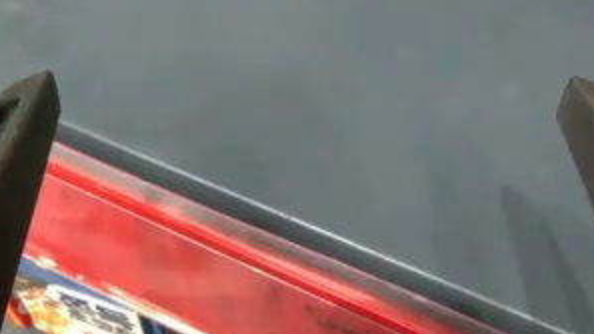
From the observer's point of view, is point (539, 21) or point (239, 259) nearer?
point (239, 259)

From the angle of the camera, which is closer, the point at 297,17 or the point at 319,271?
the point at 319,271

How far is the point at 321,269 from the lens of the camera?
0.583ft

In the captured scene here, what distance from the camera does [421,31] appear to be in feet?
0.751

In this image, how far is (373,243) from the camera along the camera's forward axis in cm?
18.2

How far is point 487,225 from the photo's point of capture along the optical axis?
0.611 ft

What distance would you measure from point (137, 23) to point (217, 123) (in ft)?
0.173

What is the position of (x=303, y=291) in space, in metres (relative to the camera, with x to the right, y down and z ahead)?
(0.001, 0.033, 0.178)

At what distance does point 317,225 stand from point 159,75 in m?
0.074

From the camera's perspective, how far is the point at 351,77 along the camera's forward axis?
215mm

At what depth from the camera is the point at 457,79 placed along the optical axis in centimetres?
21.7

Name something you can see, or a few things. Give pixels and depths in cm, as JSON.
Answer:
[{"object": "shelf", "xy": [293, 37], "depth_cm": 22.4}]

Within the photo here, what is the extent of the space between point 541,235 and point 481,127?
3.9cm

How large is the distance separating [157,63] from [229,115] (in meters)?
0.033

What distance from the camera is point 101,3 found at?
0.228 m

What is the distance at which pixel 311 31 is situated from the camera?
22.7 cm

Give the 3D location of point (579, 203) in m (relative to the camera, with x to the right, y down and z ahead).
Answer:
(0.080, 0.010, 0.191)
